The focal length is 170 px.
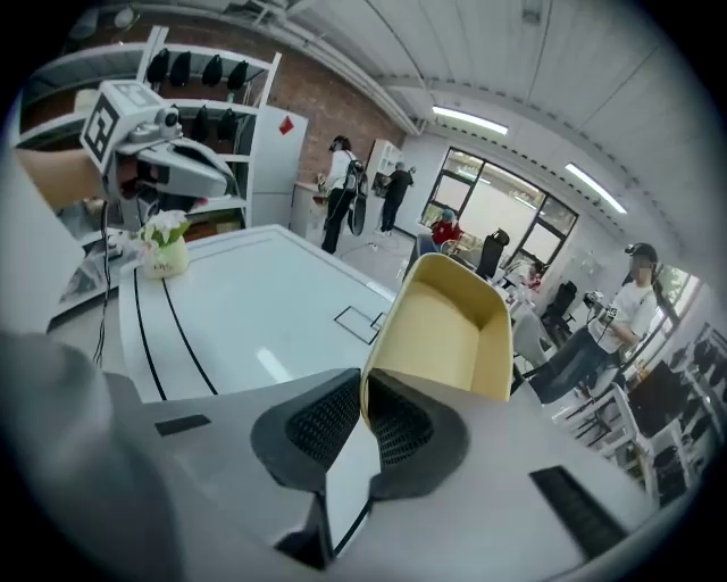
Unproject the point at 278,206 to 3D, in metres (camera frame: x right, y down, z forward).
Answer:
(-1.026, -0.937, 1.795)

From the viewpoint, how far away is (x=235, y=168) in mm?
1334

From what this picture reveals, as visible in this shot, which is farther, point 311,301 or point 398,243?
point 398,243

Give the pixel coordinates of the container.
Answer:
(449, 329)

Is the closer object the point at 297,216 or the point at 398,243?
the point at 297,216

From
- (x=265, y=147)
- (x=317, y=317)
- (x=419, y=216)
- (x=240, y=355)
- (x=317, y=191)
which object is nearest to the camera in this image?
(x=240, y=355)

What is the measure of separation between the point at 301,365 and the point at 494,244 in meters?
2.234

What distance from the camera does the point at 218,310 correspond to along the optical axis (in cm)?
28.5

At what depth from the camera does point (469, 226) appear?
385.4 centimetres

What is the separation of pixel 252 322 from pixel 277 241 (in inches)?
14.49

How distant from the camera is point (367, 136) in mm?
2801

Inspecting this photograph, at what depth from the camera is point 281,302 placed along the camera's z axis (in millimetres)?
363

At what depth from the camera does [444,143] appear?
3300 millimetres

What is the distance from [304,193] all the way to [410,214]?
3.168m

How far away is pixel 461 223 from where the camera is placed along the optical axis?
394.1cm

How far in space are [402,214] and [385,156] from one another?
1.741 meters

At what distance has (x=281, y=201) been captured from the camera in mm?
1780

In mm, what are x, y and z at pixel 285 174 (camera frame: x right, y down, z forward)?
(-890, -1235, 1612)
